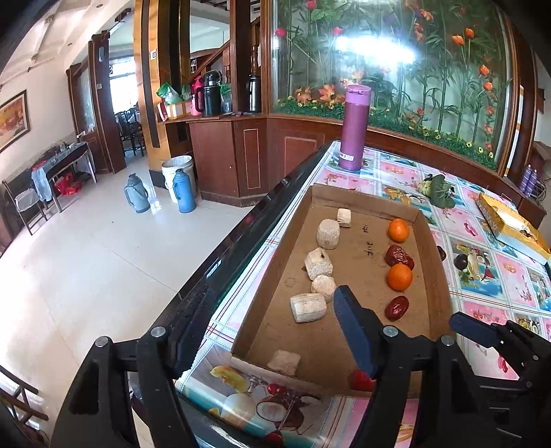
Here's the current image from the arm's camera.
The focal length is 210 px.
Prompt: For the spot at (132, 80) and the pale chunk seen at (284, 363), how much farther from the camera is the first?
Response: Depth difference is 8.5ft.

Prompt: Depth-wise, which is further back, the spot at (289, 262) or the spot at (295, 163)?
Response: Looks like the spot at (295, 163).

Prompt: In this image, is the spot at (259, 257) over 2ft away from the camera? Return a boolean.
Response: false

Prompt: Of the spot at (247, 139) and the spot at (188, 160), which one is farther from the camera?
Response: It's the spot at (188, 160).

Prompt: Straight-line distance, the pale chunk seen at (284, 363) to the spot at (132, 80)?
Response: Approximately 16.6ft.

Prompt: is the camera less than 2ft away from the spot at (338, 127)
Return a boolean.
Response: false

